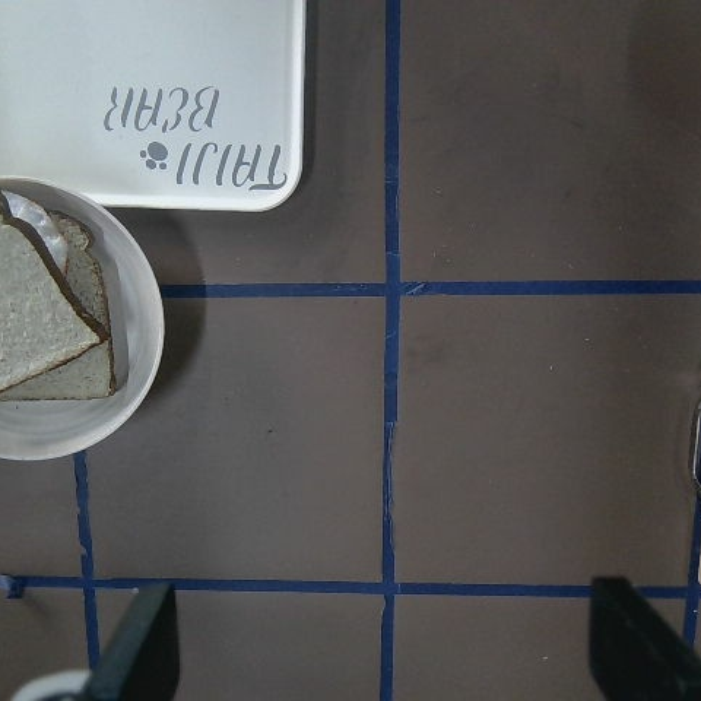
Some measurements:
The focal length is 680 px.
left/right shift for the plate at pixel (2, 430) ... Left: 258 millimetres.
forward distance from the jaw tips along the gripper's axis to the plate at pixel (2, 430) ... 347 millimetres.
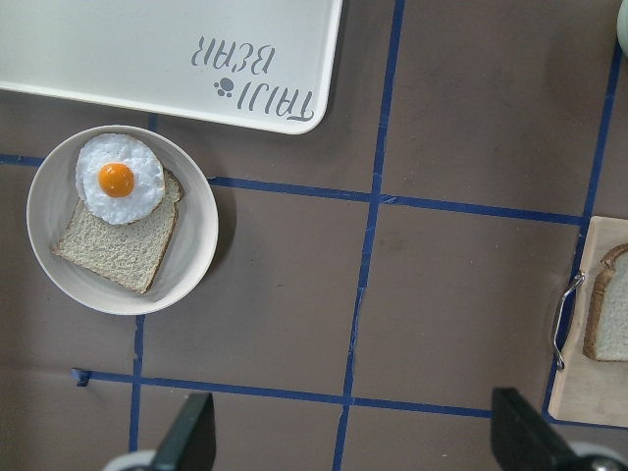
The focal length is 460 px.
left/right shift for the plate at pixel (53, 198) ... Left: 293 millimetres.
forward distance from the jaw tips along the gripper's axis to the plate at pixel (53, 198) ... 333 millimetres.
